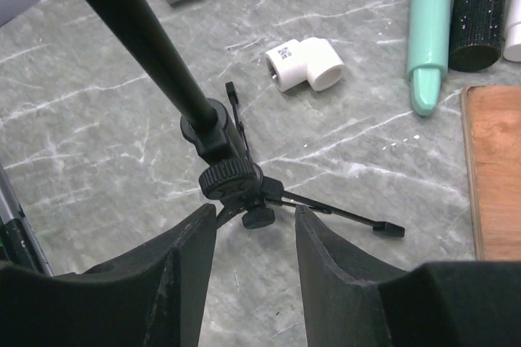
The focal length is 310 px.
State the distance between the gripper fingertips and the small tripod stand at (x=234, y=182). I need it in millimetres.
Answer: 28 mm
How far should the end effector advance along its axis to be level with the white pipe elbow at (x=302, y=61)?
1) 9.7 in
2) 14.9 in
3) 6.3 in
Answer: 3) 6.3 in
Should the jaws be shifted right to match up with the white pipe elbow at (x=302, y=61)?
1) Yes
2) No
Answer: 1) Yes
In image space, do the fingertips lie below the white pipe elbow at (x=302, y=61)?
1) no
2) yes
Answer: 2) yes
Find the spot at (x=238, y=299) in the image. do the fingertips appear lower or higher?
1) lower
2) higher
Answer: 2) higher
